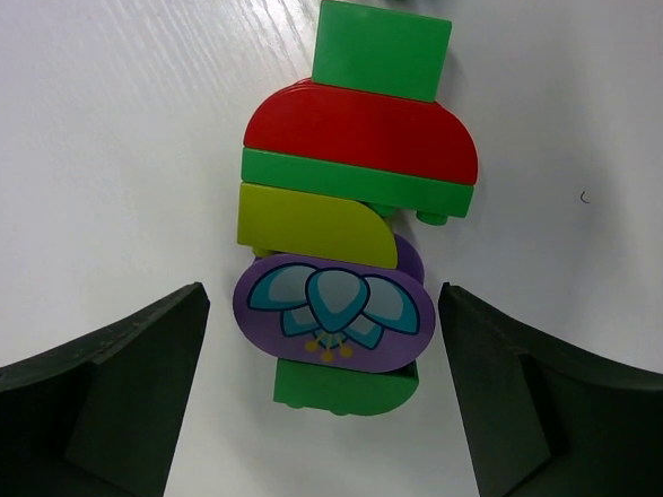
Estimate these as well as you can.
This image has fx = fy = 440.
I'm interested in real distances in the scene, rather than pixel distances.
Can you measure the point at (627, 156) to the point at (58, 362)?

~0.166 m

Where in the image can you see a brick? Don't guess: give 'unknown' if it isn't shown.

(332, 315)

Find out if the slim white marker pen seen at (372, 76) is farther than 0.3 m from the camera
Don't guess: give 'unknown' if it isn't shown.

unknown

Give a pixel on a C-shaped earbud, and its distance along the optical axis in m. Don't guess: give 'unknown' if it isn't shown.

unknown

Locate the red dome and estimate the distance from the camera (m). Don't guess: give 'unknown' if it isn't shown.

(360, 134), 0.114 m

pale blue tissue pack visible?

no

